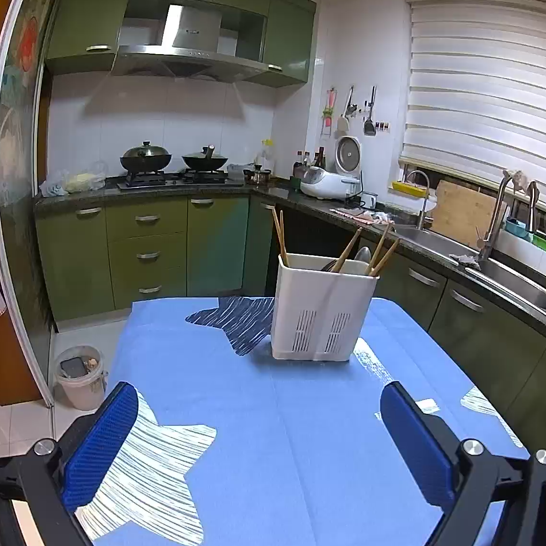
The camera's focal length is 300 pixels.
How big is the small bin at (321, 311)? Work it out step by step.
True size ≈ 16.5 cm
Edges: (319, 360), (329, 258)
Size in the image = sqrt((329 - 319)^2 + (360 - 258)^2) = 102 px
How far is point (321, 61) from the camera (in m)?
1.58
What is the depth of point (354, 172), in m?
1.60
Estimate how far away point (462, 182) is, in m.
1.18
